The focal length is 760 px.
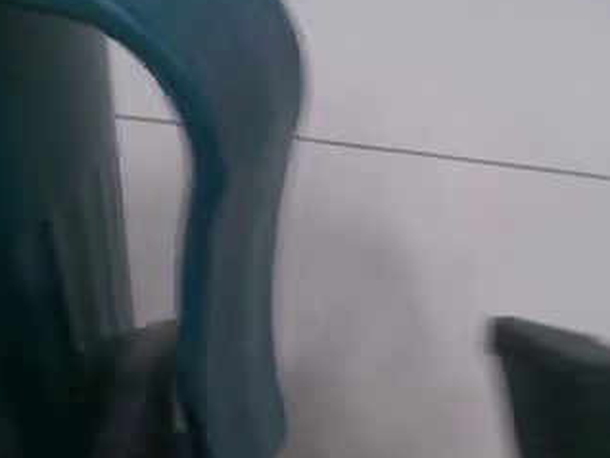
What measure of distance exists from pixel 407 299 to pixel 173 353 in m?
0.089

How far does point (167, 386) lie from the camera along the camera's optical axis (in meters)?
0.076

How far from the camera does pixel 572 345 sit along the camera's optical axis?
0.085 meters

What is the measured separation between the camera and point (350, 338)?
5.88 inches

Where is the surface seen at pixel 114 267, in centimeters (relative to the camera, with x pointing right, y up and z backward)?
(-2.5, -0.5, -9.8)

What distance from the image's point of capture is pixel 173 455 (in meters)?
0.079

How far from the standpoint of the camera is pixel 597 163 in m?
0.207

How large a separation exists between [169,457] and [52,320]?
0.021 meters

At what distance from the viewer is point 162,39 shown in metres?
0.058

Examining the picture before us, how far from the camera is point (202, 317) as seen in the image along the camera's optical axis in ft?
0.241

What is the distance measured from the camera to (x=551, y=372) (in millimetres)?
82

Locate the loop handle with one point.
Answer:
[231,234]

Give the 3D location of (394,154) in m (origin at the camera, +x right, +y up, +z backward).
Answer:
(0.023, 0.019, -0.204)
